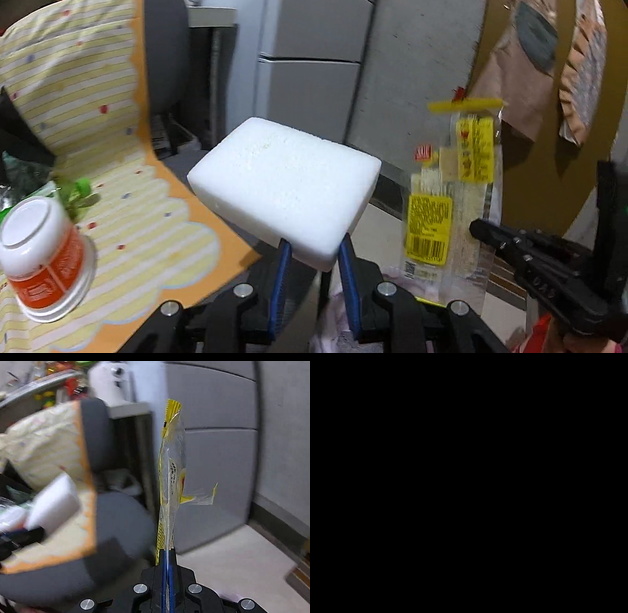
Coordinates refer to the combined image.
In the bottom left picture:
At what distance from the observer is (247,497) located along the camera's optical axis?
34.35 inches

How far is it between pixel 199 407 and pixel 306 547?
0.827m

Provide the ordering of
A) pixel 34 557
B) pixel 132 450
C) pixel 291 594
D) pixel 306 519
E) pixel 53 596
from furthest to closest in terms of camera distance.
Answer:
pixel 132 450, pixel 306 519, pixel 291 594, pixel 34 557, pixel 53 596

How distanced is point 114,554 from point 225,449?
0.628 m

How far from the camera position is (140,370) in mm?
686

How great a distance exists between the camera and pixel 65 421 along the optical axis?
1.623 ft

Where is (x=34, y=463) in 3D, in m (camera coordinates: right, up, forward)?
(-0.406, 0.095, 0.465)

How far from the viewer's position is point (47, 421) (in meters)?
0.476

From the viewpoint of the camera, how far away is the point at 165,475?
0.388ft

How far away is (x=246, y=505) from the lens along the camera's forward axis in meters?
0.899

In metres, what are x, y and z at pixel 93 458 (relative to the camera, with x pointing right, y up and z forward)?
(-0.204, 0.098, 0.536)

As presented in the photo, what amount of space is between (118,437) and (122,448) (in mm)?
72

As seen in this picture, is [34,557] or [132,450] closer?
[34,557]

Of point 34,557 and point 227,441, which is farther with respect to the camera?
point 227,441

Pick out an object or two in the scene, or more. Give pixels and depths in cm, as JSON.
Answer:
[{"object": "grey chair", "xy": [115, 523], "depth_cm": 35.5}]

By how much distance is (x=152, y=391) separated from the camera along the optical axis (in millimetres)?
620

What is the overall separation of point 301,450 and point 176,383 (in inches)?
25.36

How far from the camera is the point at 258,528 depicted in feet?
2.975
